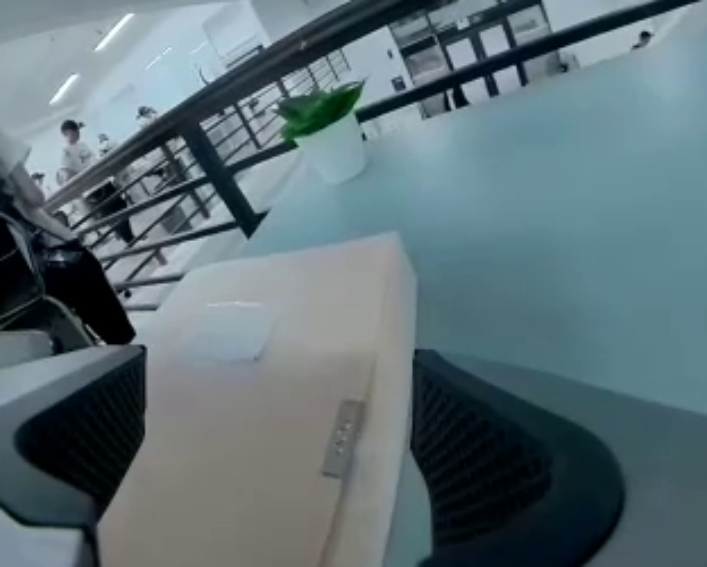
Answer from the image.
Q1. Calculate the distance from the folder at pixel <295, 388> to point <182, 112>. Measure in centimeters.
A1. 84.6 cm

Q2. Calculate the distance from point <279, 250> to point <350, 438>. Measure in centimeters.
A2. 32.1 cm

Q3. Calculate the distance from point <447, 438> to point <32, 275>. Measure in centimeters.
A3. 115.6 cm

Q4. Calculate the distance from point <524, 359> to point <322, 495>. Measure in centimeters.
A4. 13.8 cm

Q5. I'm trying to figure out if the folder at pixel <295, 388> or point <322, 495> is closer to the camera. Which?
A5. point <322, 495>

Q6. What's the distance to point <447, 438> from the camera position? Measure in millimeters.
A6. 82 mm

